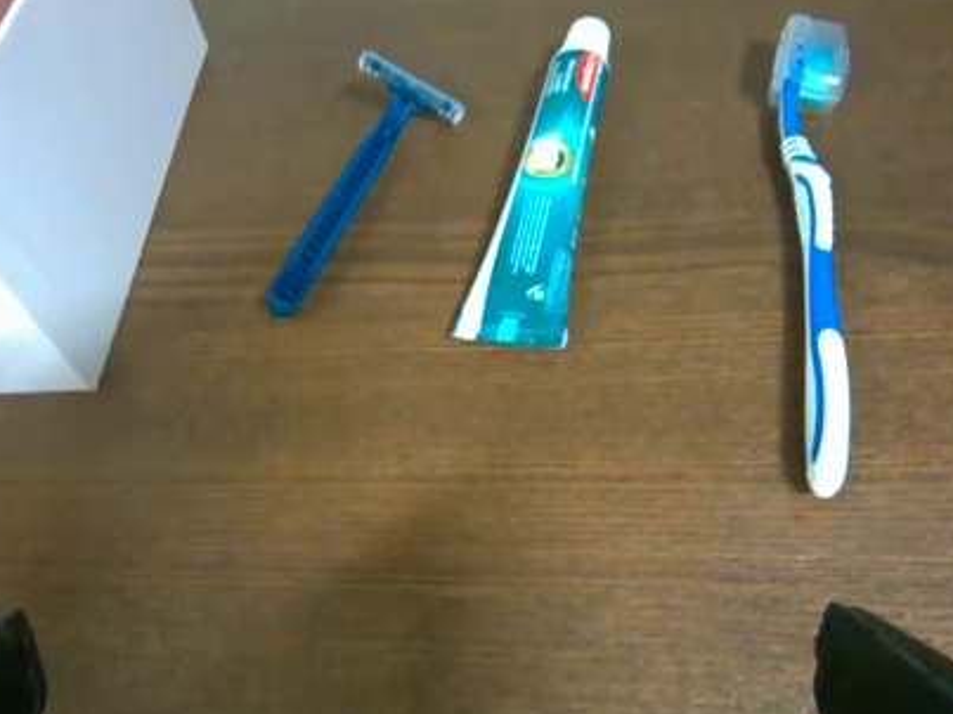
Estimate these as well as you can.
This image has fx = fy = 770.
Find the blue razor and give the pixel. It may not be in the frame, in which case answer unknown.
(358, 180)
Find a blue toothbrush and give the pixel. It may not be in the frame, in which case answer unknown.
(814, 249)
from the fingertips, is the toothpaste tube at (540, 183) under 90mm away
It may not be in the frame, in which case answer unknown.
no
